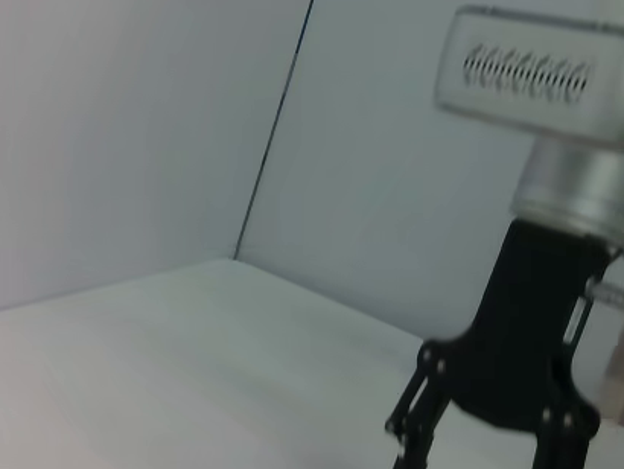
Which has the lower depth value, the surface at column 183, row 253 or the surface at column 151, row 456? The surface at column 151, row 456
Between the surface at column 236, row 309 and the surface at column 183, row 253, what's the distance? 3.6 in
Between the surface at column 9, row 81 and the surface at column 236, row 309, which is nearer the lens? The surface at column 9, row 81
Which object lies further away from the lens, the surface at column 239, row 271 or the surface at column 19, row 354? The surface at column 239, row 271
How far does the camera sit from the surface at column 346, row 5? 35.4 in
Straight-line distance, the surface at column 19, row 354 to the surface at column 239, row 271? 13.5 in
